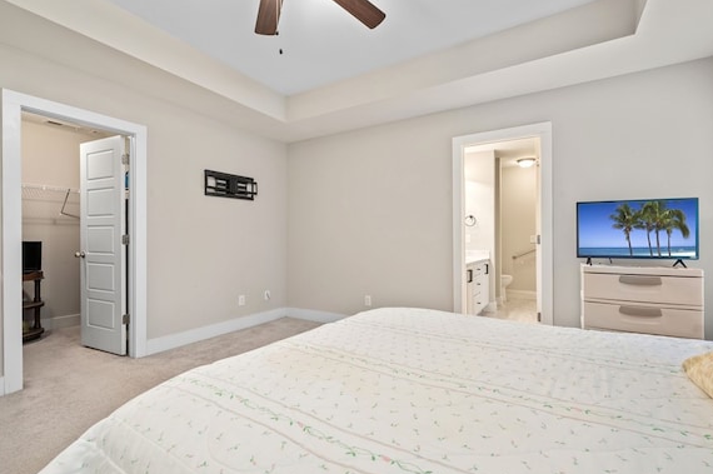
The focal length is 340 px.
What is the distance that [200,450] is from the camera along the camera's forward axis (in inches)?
32.6

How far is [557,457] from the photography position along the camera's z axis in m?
0.73

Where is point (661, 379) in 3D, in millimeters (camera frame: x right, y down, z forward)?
(1029, 482, 1104)

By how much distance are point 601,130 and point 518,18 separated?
3.85 feet

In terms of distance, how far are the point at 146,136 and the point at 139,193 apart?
1.81ft

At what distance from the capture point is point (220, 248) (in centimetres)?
407

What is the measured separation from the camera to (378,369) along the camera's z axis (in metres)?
1.27

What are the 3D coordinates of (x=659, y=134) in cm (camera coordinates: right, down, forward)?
(240, -81, 263)

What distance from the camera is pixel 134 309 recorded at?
3.31 m

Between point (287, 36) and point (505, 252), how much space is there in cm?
542

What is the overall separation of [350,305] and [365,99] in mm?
2413

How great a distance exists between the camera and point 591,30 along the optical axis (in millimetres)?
2391

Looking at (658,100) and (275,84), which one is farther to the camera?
(275,84)

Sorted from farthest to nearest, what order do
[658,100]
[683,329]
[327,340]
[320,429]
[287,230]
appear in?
[287,230] → [658,100] → [683,329] → [327,340] → [320,429]

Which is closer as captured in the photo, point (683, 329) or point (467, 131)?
point (683, 329)

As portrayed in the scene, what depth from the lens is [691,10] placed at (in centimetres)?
197

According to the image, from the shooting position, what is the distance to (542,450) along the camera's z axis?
0.75 m

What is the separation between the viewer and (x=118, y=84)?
3185 mm

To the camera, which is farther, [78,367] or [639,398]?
[78,367]

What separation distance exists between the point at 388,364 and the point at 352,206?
123 inches

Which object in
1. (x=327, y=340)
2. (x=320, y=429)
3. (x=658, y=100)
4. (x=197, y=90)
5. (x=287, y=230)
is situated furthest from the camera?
(x=287, y=230)

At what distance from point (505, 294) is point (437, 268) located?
321 cm

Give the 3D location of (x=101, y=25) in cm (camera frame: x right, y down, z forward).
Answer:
(-176, -147, 249)
